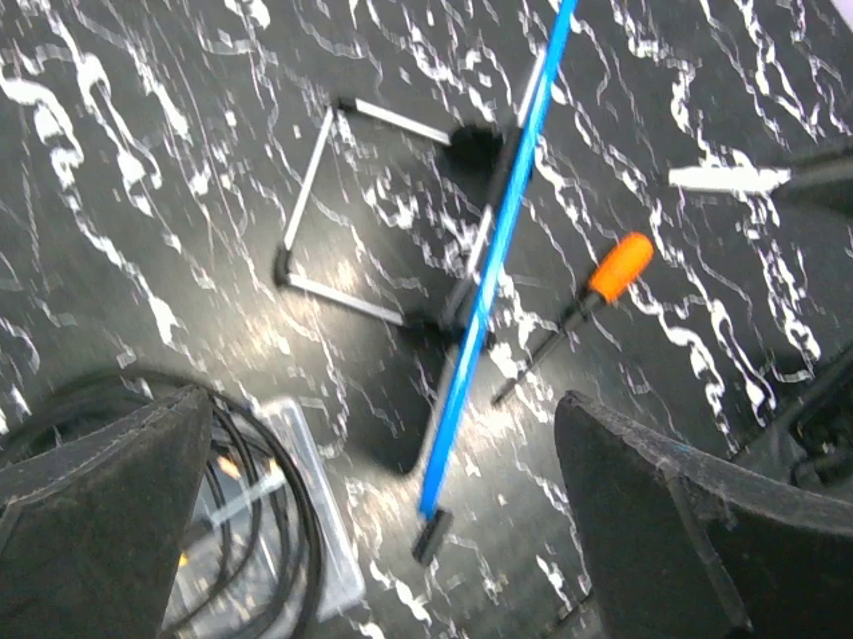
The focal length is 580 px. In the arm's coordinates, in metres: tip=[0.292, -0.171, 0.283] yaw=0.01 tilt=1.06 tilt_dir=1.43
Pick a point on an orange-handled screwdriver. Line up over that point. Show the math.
Orange-handled screwdriver: pixel (630, 257)
Where the gripper would land: (293, 409)
Gap right in the picture ~ 0.262 m
Gap up in the picture ~ 0.120 m
Picture right, in the arm's axes = (cos(yaw), sin(yaw)) = (cos(0.01), sin(0.01)) = (1.000, 0.010)
Picture up, in the arm's axes = (-sin(yaw), cos(yaw)) = (-0.010, 1.000)
Move = gap right * picture right + gap up * picture up = 0.262 * (1.000, 0.010) + 0.120 * (-0.010, 1.000) = (0.261, 0.123) m
Goal = tip + move = (0.292, -0.171) + (0.261, 0.123) = (0.553, -0.048) m
Distance to move = sqrt(0.261**2 + 0.123**2) = 0.289 m
Lined up before moving (within 0.02 m)? 0.289 >= 0.02, so no
